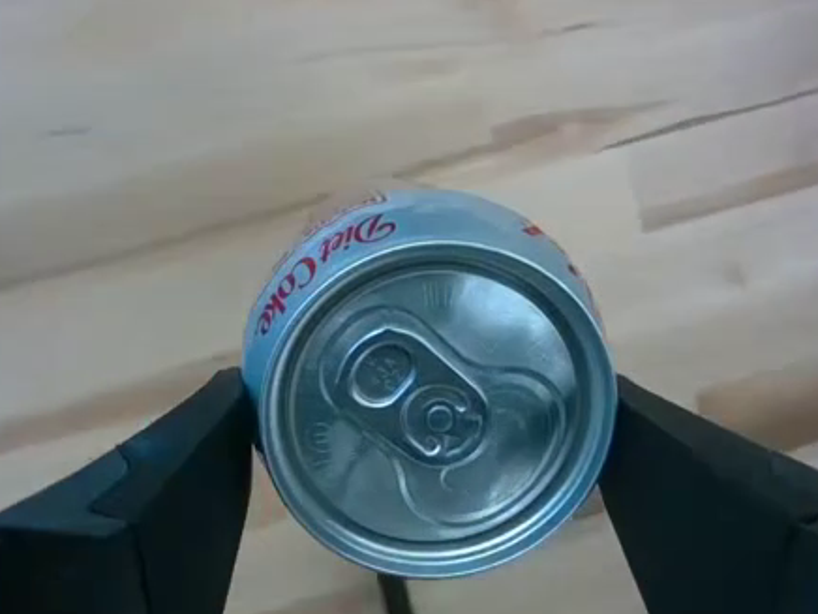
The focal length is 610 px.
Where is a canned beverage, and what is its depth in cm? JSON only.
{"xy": [426, 365], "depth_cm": 9.0}
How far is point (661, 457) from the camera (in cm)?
8.1
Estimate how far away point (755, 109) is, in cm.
29.1
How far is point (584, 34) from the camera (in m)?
0.275
